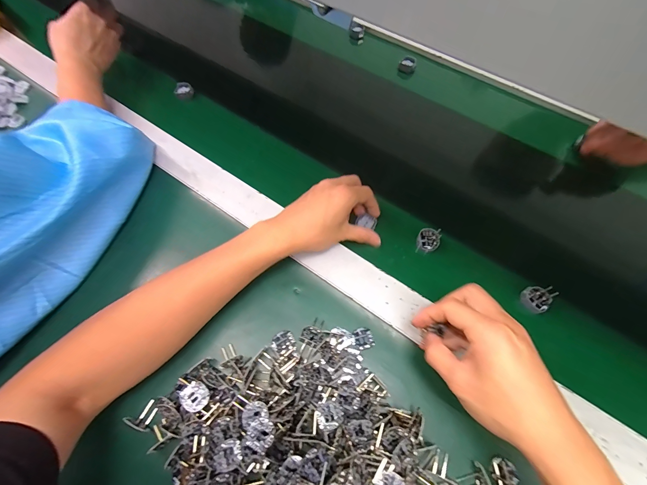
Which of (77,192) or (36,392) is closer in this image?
(36,392)

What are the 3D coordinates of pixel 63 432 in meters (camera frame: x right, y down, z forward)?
(-0.194, 0.142, 0.225)

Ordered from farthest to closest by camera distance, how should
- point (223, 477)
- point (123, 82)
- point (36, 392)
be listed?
point (123, 82), point (223, 477), point (36, 392)

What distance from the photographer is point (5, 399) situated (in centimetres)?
21.8

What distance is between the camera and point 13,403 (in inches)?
8.48

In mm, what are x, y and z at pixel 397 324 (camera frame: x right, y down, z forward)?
(82, 90, 331)

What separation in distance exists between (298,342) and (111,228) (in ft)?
0.857

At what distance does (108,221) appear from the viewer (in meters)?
0.355

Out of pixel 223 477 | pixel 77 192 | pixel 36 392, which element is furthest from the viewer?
pixel 77 192

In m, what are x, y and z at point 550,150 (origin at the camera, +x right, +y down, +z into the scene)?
(0.387, -0.157, 0.512)

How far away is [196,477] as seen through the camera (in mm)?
254

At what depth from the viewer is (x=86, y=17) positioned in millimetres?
437

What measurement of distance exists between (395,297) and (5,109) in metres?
0.628

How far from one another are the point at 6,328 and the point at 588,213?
3.146 ft

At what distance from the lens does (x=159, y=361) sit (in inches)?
11.38

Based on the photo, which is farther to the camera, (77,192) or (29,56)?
(29,56)

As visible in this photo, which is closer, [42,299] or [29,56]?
[42,299]

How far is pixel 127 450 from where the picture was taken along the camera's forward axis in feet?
0.896

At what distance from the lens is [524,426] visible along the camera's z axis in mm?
206

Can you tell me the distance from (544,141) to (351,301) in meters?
0.451

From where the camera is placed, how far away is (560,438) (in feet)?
0.652

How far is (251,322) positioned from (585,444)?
11.43 inches

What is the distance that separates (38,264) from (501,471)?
487 mm
